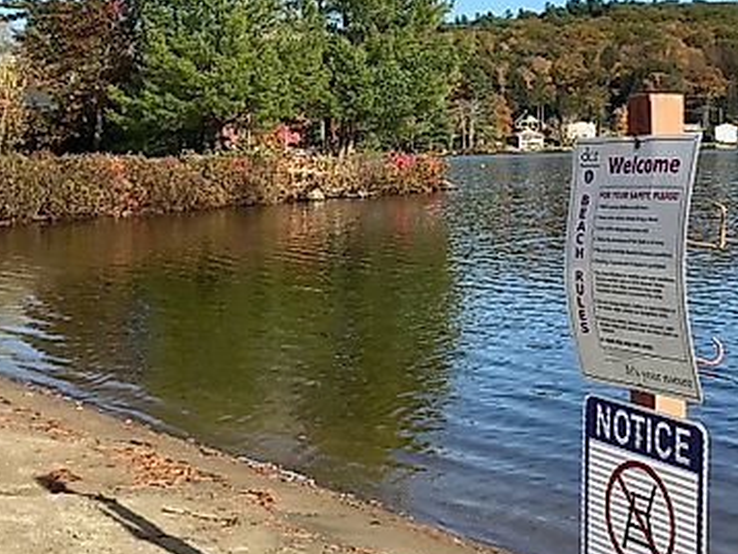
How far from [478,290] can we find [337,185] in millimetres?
28848

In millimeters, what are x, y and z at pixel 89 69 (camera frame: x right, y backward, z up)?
(-11525, -46682, 8550)

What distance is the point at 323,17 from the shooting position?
50460 millimetres

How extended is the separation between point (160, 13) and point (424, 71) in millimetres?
13176

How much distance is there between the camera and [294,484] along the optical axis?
896cm

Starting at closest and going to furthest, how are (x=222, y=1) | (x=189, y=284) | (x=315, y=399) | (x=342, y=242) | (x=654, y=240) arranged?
(x=654, y=240), (x=315, y=399), (x=189, y=284), (x=342, y=242), (x=222, y=1)

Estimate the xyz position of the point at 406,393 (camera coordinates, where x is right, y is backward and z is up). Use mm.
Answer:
(380, -12644, -1224)

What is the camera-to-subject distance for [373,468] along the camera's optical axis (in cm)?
985

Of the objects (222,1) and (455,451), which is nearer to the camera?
(455,451)

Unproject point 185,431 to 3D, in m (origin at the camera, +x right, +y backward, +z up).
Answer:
(-1.74, -11.06, -1.44)

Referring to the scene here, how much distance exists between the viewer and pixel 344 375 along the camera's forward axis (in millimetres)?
13595

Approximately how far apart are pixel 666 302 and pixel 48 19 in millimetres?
46868

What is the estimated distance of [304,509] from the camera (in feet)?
26.5

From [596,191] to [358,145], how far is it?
50277 millimetres

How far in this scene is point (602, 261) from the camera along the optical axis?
332cm

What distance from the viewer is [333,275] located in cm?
2304

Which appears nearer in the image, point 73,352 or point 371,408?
point 371,408

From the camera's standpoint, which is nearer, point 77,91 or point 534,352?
point 534,352

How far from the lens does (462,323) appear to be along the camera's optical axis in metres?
17.3

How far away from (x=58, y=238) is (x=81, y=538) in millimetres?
26333

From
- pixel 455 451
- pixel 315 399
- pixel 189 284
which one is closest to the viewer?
pixel 455 451

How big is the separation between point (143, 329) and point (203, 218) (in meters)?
22.8

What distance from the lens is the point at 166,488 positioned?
7.89 m
